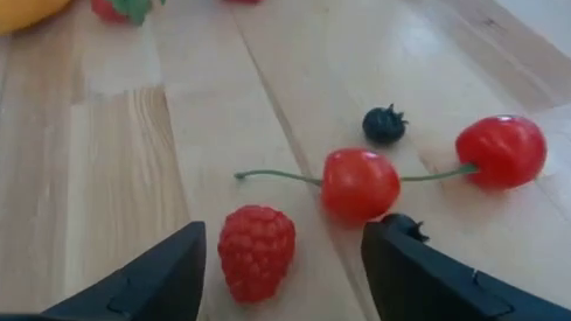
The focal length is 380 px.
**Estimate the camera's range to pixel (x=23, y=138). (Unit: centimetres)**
15.5cm.

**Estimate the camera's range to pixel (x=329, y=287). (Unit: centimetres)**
11.6cm.

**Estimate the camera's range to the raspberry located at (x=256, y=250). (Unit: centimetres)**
10.4cm.

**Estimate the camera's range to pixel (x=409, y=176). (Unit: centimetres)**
14.2cm.

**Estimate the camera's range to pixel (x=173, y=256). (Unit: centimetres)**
7.7cm.

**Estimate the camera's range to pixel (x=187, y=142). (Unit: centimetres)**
15.3cm.

